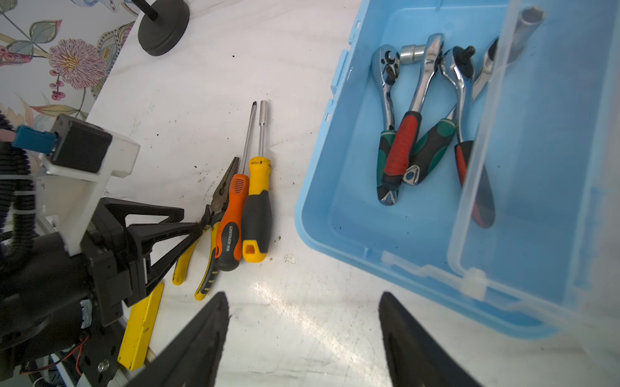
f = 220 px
To open up the sideways distance to the flat yellow bar, should the arm shift right or left as seen by the wrist camera?
Answer: right
If the photo were rotated a quarter turn counterclockwise, would the flat yellow bar end up nearer the bottom or top?
Answer: bottom
